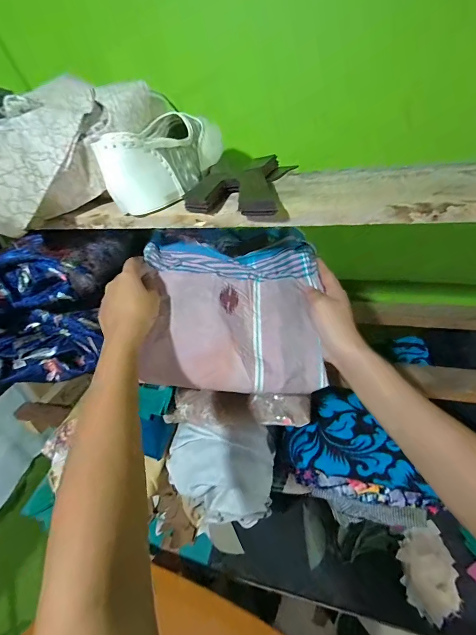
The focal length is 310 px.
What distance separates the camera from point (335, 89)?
0.576 m

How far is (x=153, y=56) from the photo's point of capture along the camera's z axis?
69.5 cm

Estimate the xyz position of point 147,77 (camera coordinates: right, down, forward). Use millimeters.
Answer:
(-207, -547, 718)

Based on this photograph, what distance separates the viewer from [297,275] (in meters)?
0.424

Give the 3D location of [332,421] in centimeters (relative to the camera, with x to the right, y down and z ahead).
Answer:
(14.4, 15.9, 47.8)

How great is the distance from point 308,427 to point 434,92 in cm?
50.3

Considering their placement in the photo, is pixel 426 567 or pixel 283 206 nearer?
pixel 283 206

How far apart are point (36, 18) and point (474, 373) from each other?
0.993 metres

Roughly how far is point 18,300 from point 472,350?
0.682 m

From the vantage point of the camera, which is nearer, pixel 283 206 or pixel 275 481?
pixel 283 206

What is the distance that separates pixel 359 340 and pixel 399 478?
0.219m

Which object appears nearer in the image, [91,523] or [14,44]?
[91,523]

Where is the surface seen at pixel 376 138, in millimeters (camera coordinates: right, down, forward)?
(241, -313, 549)

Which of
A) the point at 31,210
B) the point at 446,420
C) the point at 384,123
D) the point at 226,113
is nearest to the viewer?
the point at 446,420

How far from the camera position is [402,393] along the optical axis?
1.025ft

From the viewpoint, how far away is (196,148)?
423mm

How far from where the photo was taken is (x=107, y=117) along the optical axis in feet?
1.233

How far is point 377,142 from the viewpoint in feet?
1.810

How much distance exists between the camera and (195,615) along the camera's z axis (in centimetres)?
46.4

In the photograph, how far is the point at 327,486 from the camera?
46.1 cm

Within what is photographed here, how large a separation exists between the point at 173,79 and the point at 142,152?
0.546m

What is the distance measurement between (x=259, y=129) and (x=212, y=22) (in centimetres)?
21.5

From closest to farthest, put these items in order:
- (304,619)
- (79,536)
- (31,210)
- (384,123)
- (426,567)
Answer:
(79,536) → (31,210) → (384,123) → (426,567) → (304,619)
